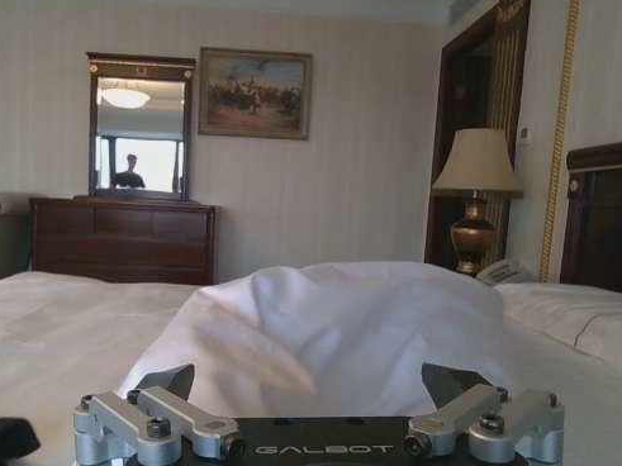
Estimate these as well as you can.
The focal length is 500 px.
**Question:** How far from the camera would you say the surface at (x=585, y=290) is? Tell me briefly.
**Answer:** 5.5 ft from the camera.

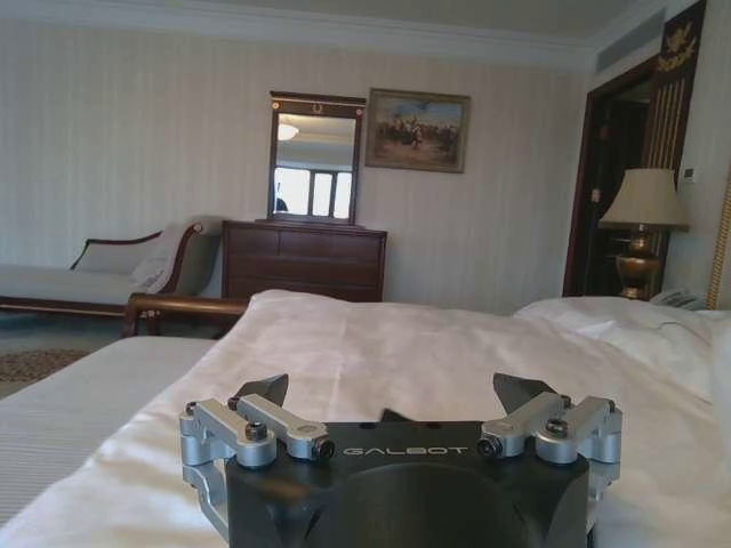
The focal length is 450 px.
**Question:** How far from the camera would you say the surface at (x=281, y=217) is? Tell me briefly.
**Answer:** 11.7 ft from the camera.

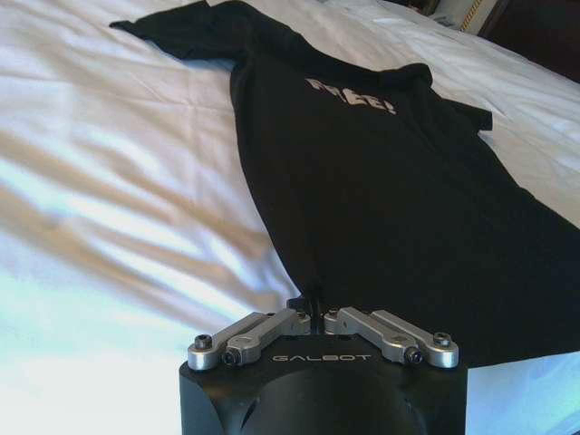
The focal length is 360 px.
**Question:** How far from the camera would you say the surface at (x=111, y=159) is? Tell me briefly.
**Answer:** 0.9 ft from the camera.

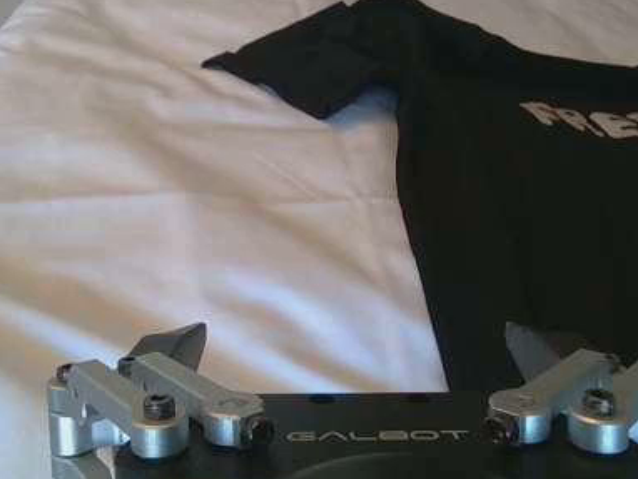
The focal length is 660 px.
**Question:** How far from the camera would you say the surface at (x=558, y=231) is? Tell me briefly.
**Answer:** 1.4 ft from the camera.

